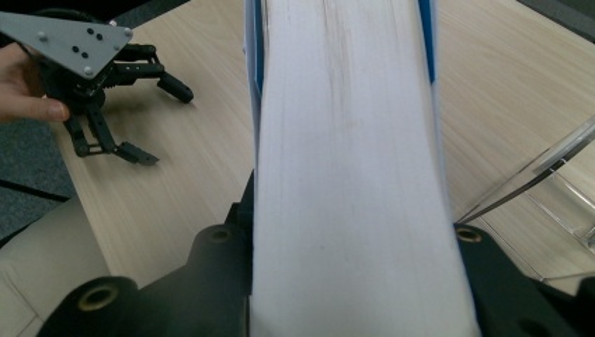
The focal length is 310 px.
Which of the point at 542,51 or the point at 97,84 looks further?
the point at 542,51

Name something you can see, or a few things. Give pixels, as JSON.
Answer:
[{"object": "page block", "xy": [347, 153]}]

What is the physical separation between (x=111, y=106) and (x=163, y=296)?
0.39m

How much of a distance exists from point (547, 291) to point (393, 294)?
38 mm

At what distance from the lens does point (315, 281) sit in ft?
0.20

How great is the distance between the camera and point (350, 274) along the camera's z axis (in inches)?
2.45

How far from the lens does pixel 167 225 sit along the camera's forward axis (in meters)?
0.31

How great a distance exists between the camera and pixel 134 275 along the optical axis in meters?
0.29

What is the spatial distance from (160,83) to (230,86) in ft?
0.27

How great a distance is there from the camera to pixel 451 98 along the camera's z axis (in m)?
0.35

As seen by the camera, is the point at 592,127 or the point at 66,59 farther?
the point at 66,59

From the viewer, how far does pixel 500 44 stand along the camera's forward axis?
15.12 inches

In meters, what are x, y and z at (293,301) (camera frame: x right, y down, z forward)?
(-0.001, 0.027, 0.061)

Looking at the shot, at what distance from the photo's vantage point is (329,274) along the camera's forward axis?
0.06 metres

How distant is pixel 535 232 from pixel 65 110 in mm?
446

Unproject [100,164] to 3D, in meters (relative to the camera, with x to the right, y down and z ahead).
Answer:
(-0.224, -0.004, 0.345)

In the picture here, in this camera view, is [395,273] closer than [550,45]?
Yes

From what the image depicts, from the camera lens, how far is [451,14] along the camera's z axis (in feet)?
1.35
